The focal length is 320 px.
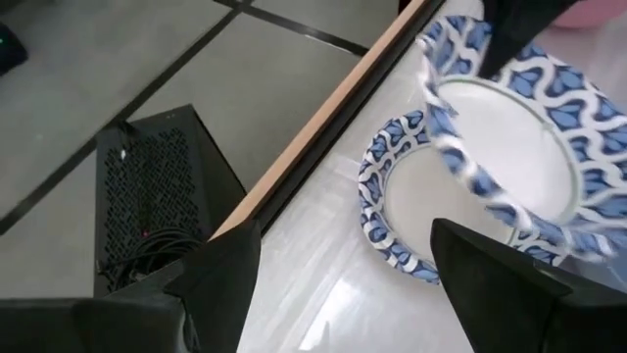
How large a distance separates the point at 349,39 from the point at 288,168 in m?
1.552

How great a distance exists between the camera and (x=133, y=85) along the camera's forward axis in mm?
1668

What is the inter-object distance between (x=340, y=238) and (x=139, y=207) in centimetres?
50.3

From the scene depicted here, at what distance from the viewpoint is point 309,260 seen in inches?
12.54

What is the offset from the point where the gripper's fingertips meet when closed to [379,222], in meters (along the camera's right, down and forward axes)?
(0.046, 0.020, 0.171)

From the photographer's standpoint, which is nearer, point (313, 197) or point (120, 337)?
point (120, 337)

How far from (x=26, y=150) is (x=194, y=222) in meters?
1.469

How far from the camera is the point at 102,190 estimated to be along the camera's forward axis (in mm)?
673

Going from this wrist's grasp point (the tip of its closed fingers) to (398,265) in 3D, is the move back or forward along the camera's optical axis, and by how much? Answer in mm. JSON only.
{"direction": "forward", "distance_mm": 153}

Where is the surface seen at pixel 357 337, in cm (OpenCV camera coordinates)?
(3.7, 14.2, 28.2)

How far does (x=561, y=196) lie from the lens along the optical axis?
252mm

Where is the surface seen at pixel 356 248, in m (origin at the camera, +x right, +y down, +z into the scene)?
(0.041, 0.071, 0.321)

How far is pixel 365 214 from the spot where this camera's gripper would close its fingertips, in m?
0.182

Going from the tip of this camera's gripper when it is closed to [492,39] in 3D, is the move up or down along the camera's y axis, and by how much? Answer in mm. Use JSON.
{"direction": "up", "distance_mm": 132}

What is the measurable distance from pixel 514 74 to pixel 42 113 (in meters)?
2.097

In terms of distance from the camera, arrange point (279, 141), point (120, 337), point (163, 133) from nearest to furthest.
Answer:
point (120, 337)
point (163, 133)
point (279, 141)

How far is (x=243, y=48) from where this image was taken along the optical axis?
1.741 m

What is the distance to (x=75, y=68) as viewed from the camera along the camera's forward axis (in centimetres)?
177.1

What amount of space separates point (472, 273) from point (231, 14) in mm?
2155

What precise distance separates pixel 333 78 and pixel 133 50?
46.78 inches

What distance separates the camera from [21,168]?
146.3 centimetres

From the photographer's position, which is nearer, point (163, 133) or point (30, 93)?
point (163, 133)

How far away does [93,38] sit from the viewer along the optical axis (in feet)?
6.192

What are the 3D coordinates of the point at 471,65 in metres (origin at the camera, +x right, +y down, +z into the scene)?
(0.132, -0.096, 0.267)

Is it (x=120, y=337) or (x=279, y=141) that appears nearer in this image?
(x=120, y=337)

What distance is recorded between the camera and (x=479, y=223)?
291 mm

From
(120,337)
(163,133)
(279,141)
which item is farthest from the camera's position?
(279,141)
